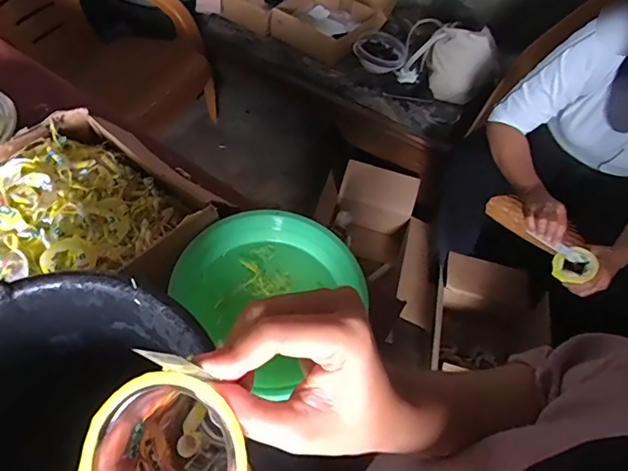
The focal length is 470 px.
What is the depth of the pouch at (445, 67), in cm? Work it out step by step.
Endpoints: (487, 28), (434, 98)
Actual size ≈ 27.1 cm
Apparent size = √((487 - 434)² + (98 - 28)²) = 88 px
Distance = focal length · actual size / apparent size = 470 · 27.1 / 88 = 144.7 cm
